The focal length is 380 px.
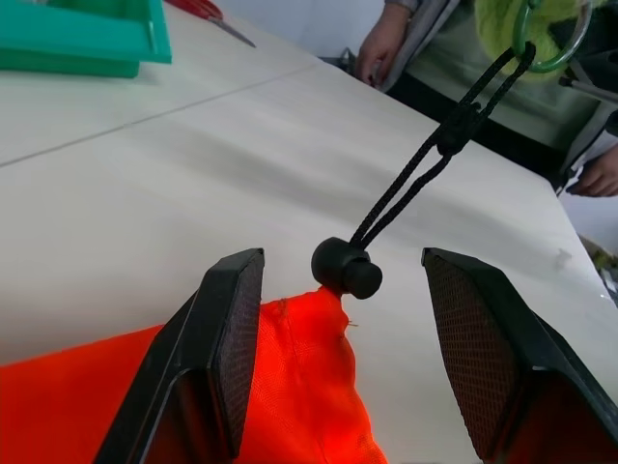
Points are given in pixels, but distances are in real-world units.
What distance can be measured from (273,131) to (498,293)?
0.890 feet

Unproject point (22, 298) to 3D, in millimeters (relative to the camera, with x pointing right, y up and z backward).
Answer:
(-98, -22, -128)

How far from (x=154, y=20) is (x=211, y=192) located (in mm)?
153

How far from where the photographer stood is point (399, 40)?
789 millimetres

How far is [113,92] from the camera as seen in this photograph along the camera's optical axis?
26.7cm

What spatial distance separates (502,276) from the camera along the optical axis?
0.252 feet

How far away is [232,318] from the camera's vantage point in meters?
0.069

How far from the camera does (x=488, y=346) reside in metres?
0.068

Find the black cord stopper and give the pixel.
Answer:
(346, 268)

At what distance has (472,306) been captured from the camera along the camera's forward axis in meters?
0.075

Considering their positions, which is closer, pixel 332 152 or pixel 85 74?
pixel 85 74

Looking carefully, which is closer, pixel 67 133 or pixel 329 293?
pixel 329 293

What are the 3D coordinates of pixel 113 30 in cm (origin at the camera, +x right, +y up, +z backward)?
(-13.2, 13.8, -25.4)

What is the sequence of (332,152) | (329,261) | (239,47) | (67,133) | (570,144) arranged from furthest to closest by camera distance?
(570,144) > (239,47) > (332,152) > (67,133) > (329,261)

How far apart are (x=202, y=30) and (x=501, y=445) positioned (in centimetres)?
53.1

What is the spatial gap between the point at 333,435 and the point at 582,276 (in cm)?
34.0

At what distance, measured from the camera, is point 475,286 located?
0.245 ft

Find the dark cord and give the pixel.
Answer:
(426, 173)

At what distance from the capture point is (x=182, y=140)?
0.252 m
